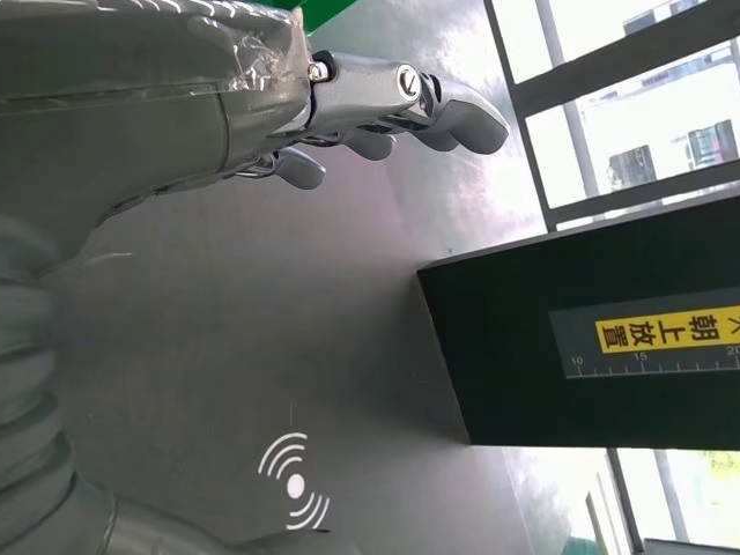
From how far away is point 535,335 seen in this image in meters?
0.334

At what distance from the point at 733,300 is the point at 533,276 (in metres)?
0.110

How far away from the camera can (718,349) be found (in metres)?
0.267

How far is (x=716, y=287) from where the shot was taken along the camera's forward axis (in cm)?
25.9

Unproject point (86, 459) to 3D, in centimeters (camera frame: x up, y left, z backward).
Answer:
(-6.6, 10.3, -18.2)

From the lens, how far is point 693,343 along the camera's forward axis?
274 mm

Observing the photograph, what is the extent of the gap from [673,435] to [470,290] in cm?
15.4

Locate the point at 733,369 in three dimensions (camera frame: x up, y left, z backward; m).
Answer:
(-0.050, -0.199, -0.265)

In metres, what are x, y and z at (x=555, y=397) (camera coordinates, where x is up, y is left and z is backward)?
(-0.082, -0.127, -0.337)

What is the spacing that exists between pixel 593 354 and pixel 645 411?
0.045 metres

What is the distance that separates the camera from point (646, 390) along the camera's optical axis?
0.297 meters

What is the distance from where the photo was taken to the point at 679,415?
0.289m

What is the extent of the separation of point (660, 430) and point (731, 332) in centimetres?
7.7

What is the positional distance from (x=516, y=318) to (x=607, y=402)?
78 millimetres

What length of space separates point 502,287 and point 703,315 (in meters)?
0.119

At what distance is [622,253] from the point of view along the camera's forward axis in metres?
0.287

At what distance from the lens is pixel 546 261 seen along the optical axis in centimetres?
31.8

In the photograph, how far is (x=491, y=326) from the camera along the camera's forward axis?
1.162ft
